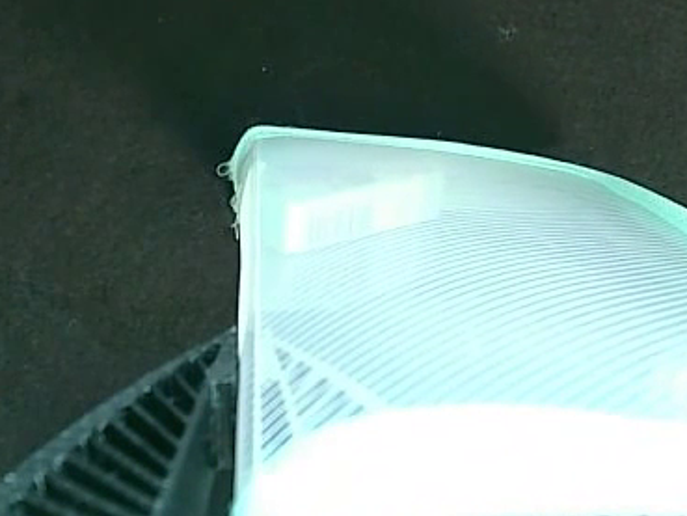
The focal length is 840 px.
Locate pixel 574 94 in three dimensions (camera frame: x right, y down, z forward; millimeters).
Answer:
(62, -44, 232)

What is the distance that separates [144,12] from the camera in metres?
0.210

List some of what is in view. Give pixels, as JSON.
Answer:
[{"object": "translucent teal-trimmed pouch", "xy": [527, 330]}]

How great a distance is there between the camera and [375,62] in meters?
0.221

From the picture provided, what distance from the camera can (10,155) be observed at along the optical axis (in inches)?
8.39

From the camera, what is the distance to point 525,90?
229 mm

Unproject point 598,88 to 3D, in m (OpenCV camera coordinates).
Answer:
(0.069, -0.046, 0.232)

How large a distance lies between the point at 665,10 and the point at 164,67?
134 millimetres

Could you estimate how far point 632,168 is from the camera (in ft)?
0.782

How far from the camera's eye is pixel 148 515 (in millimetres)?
96

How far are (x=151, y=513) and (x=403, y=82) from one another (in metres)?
0.154

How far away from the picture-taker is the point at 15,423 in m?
0.231

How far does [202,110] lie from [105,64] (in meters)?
0.027

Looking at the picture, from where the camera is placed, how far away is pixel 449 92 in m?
0.226
